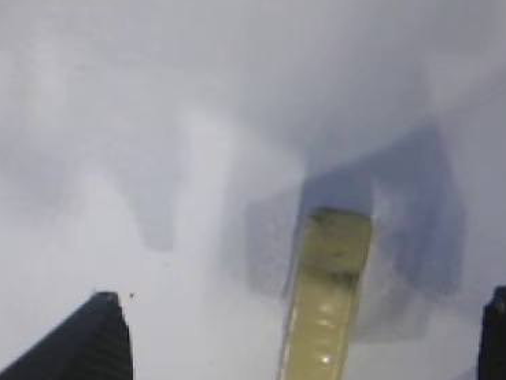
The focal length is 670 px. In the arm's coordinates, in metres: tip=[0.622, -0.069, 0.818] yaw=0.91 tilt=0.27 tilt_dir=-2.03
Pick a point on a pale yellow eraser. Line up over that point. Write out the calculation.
Pale yellow eraser: pixel (325, 309)
Spot straight below the gripper: (300, 309)
Offset right in the picture ≈ 0.005 m
Offset up in the picture ≈ 0.003 m
Picture right, in the arm's axes = (cos(yaw), sin(yaw)) = (cos(0.91), sin(0.91)) = (0.614, 0.790)
Picture up, in the arm's axes = (-sin(yaw), cos(yaw)) = (-0.790, 0.614)
Move = offset right × picture right + offset up × picture up = 0.005 × (0.614, 0.790) + 0.003 × (-0.790, 0.614) = (0.001, 0.006) m
Target = tip + move = (0.622, -0.069) + (0.001, 0.006) = (0.623, -0.063) m
Length of the move = √(0.001² + 0.006²) = 0.006 m
Lined up to begin with (within 0.02 m)? 0.006 < 0.02, so yes
